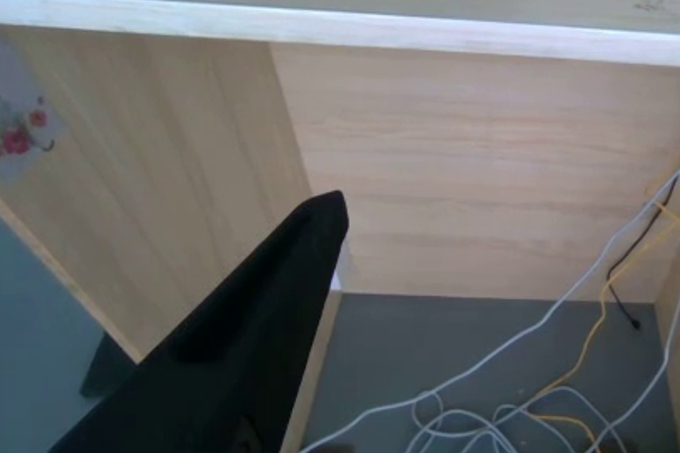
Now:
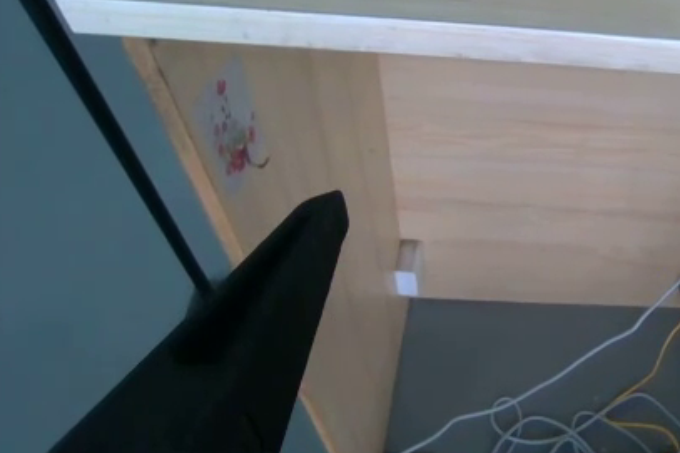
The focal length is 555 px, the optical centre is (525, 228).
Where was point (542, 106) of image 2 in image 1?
[438, 97]
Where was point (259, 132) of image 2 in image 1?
[54, 117]
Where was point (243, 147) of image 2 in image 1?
[18, 130]
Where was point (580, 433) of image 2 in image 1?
[499, 426]
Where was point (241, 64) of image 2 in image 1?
[10, 41]
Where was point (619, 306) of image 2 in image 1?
[545, 300]
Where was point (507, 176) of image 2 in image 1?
[416, 168]
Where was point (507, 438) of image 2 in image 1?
[425, 431]
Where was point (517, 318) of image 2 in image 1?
[447, 312]
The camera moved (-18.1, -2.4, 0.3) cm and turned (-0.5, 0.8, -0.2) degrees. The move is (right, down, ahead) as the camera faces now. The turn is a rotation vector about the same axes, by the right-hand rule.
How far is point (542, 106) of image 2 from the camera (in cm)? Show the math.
In image 1: (438, 97)
Lens distortion: small
Without the rotation = (438, 97) rotated by (0.5, -0.8, 0.2) degrees = (430, 91)
Parallax in x = 430 - 542 = -112 px
Pixels from centre = 430 - 525 = -95 px
Depth = (focal length * move right - pixels from centre * move ahead) / parallax = (555 * (-18.1) - (-95) * 0.3) / (-112) = (-10045.5 - (-28.5)) / (-112) = -10017 / (-112) = 89.4 cm
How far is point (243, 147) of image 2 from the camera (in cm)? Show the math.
In image 1: (18, 130)
Lens distortion: small
Without the rotation = (18, 130) rotated by (0.5, -0.8, 0.2) degrees = (3, 122)
Parallax in x = 3 - 243 = -240 px
Pixels from centre = 3 - 525 = -522 px
Depth = (focal length * move right - pixels from centre * move ahead) / parallax = (555 * (-18.1) - (-522) * 0.3) / (-240) = (-10045.5 - (-156.6)) / (-240) = -9888.9 / (-240) = 41.2 cm
